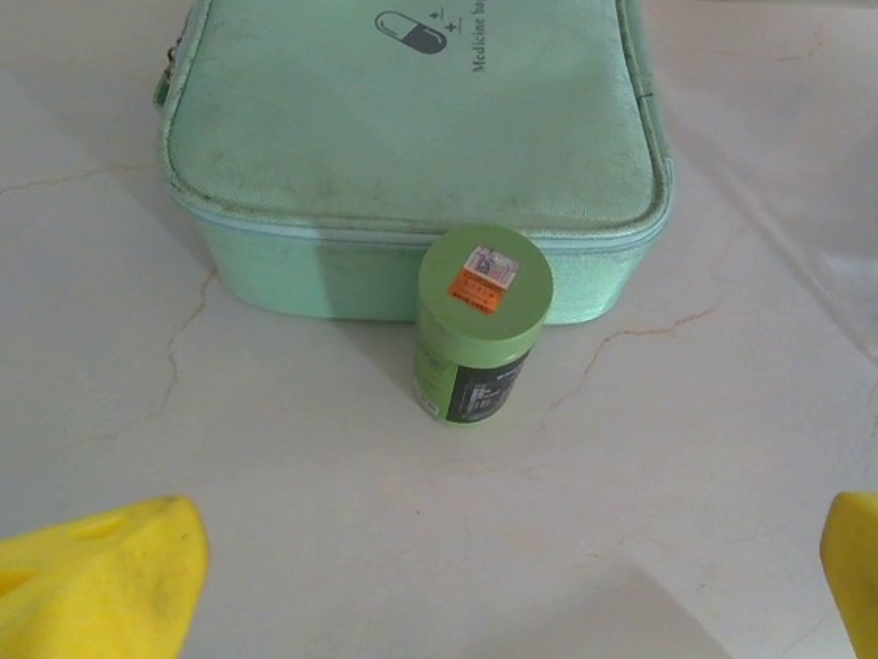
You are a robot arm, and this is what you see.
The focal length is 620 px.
Before the grasp: does the small green bottle fit within a 0.8 inches grip aperture? (yes/no)
=> No.
depth check: the small green bottle vs the large mint-green fabric case, which is farther
=> large mint-green fabric case
